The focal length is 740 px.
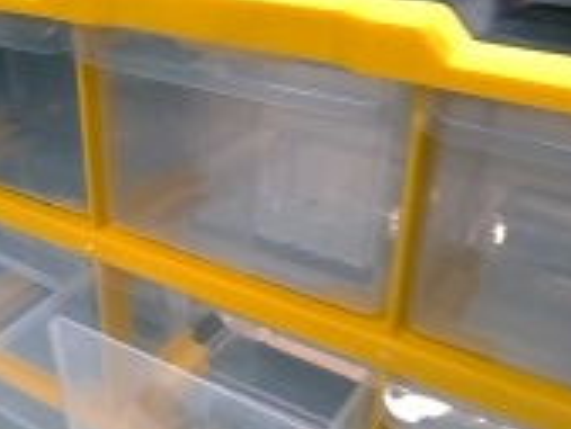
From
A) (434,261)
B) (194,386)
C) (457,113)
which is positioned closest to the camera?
(457,113)

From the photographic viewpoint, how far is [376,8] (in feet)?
0.609

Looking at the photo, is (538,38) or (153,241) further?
(153,241)

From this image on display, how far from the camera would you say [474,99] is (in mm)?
184

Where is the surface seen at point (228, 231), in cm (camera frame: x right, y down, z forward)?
(-2.0, 0.6, 25.6)

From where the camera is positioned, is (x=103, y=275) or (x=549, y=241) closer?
(x=549, y=241)

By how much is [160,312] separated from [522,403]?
5.49 inches

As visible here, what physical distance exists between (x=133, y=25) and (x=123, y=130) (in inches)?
1.88

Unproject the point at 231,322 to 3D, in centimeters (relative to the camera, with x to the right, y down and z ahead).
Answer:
(-2.0, 4.0, 27.0)

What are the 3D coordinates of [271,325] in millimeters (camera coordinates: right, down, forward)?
(-5, 38, 254)

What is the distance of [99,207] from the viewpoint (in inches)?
10.97

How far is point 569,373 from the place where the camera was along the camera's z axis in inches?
8.35

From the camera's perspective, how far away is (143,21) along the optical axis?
0.221 metres

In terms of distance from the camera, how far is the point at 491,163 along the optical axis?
0.644 feet

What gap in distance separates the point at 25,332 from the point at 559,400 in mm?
176

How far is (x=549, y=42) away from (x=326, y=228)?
0.276 feet

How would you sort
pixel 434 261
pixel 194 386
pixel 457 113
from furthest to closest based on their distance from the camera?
pixel 194 386, pixel 434 261, pixel 457 113

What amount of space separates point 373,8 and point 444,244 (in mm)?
70

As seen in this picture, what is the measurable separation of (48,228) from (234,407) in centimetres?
11.3

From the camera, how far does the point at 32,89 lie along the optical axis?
0.276 meters

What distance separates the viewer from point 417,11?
0.183 metres

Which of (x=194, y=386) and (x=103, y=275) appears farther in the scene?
(x=103, y=275)

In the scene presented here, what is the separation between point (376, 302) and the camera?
0.768ft
